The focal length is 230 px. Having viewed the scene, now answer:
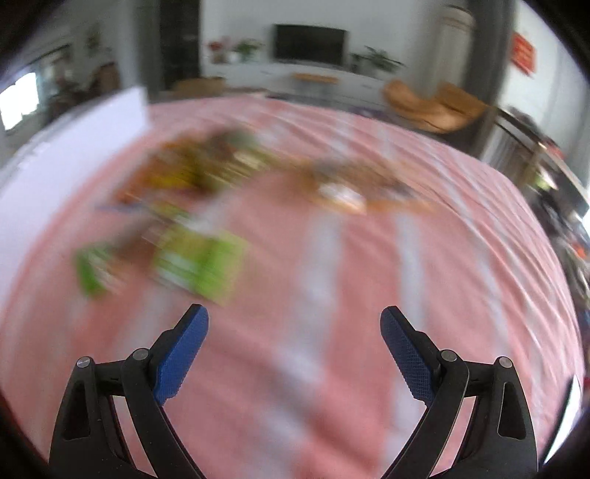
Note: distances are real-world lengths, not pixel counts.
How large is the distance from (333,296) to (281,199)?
0.316ft

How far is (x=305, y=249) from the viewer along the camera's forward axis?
0.530 ft

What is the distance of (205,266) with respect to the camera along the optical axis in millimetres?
137

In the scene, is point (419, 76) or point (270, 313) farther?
point (419, 76)

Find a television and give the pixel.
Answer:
[310,44]

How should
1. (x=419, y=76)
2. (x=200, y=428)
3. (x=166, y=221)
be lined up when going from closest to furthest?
(x=200, y=428), (x=166, y=221), (x=419, y=76)

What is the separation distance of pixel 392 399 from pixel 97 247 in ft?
0.807

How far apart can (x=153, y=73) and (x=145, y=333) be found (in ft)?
12.534

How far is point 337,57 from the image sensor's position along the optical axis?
1.886m

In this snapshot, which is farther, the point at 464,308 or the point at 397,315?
the point at 464,308

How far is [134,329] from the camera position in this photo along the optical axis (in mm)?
110

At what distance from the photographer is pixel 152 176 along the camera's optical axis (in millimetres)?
184

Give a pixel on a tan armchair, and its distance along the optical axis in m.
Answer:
(431, 103), 1.256 m

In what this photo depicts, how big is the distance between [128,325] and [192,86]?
108.79 inches

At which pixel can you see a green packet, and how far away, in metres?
[199,265], 0.137 metres

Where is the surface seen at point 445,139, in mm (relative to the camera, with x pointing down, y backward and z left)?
(-1056, -1744, -1563)

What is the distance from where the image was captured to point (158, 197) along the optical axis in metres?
0.187

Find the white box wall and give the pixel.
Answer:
[74,166]

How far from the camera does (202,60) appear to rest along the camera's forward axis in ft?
6.609

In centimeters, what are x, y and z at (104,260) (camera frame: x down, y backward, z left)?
(1.4, -13.8, 15.1)

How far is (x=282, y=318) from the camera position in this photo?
0.419 ft
